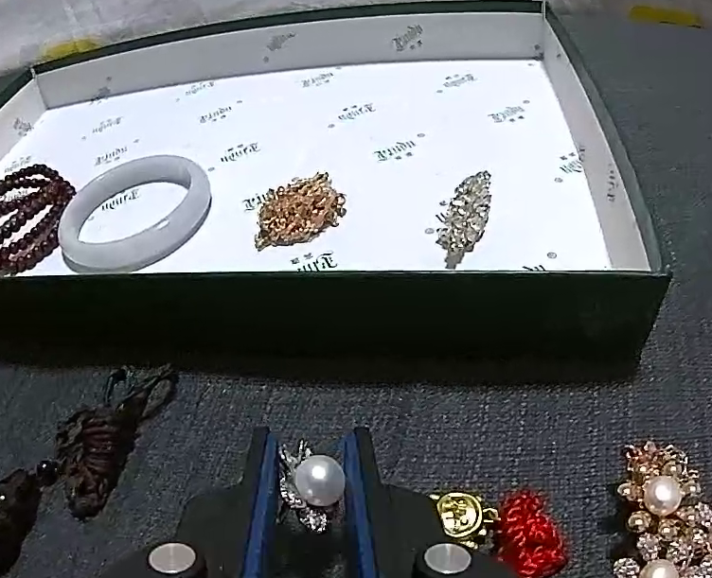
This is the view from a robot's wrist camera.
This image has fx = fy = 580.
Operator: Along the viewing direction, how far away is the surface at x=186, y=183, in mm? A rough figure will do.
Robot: about 247 millimetres
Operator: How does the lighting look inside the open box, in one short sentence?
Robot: The white inside of the box is very brightly lit and looks washed out in places.
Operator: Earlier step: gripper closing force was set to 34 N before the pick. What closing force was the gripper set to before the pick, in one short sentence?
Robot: The gripper's closing force was set to 34 N.
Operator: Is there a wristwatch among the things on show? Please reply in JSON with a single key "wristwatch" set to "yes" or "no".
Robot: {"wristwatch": "no"}
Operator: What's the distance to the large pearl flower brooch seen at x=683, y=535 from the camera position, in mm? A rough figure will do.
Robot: about 107 millimetres
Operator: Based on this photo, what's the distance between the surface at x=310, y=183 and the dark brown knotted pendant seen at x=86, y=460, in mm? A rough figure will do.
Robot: about 132 millimetres
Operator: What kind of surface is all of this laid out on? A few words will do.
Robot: Dark grey woven fabric
